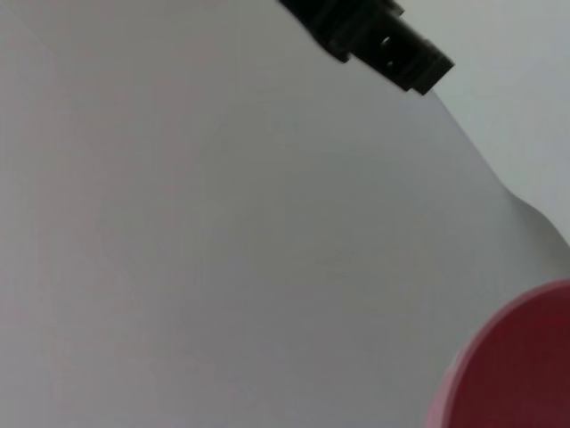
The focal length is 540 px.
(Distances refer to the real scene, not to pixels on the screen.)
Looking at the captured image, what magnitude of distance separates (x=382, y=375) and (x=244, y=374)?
0.354 ft

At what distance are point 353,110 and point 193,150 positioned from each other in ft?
0.528

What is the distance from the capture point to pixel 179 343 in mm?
439

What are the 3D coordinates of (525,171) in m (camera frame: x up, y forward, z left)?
(0.036, 0.444, -0.200)

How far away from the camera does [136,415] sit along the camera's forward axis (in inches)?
16.44

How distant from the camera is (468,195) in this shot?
0.496 meters

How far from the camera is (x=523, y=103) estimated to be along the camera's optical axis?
409mm

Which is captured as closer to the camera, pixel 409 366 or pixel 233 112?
pixel 409 366

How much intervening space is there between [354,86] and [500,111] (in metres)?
0.156

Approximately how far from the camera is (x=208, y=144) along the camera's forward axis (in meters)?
0.514

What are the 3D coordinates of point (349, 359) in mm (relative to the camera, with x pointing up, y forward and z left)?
(-114, 431, -56)

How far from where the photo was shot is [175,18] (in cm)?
57.9

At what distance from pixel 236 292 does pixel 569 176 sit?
27.0cm

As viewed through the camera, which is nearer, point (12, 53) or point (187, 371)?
point (187, 371)

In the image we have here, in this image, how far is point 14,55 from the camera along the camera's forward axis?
55.6 cm

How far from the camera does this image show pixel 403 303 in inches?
17.77

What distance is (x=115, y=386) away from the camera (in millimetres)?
427

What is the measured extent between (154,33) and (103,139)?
13.4 centimetres

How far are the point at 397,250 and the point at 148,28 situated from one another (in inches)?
13.56

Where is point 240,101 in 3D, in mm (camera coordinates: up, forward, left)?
(114, 537, 39)

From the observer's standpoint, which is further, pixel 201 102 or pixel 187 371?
pixel 201 102
